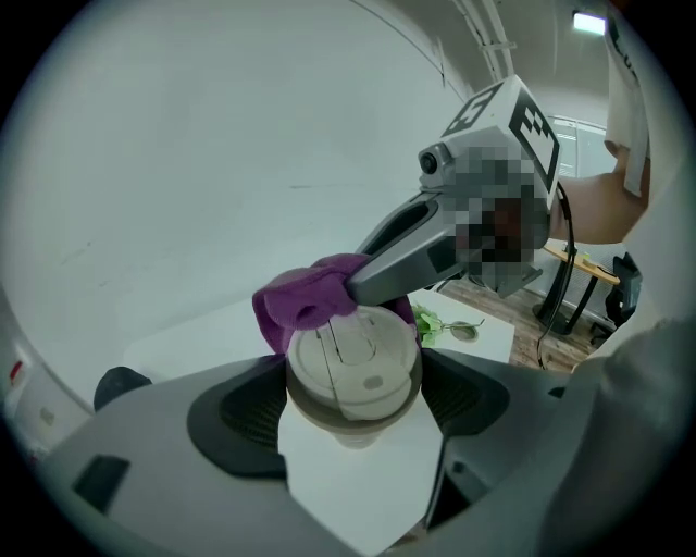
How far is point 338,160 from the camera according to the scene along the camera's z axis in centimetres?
52.8

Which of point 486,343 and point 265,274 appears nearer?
point 486,343

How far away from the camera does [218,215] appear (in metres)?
0.373

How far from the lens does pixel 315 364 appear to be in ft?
0.283

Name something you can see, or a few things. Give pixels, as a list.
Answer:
- pale lidded cup (350, 360)

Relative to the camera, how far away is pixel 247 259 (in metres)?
0.467

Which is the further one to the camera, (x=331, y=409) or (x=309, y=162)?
(x=309, y=162)

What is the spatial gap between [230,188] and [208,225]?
0.119 m

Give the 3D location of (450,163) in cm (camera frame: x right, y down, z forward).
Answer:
(7.4, -8.1, 9.5)

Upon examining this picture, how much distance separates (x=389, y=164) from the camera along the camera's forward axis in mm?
673

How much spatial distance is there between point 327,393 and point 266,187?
1.751 feet

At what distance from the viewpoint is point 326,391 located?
7.6cm

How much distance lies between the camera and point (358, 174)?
597 millimetres

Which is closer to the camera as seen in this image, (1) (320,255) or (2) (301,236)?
(2) (301,236)

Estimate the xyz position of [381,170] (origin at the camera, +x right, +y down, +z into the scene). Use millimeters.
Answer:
(141, -469, 655)

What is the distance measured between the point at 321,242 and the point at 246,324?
381 millimetres

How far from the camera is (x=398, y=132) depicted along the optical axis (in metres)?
0.632

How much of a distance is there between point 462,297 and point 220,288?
85.37 inches
